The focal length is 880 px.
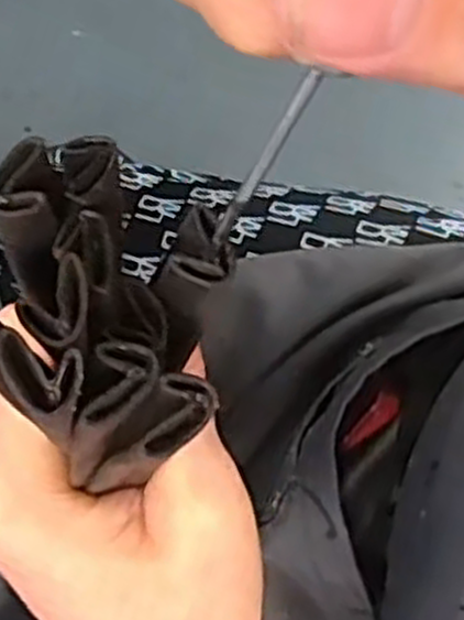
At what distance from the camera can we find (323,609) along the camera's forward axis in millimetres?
405

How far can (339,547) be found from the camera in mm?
388

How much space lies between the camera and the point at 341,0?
9.3 cm

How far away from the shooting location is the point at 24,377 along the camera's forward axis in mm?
133

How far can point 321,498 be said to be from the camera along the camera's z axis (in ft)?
1.26
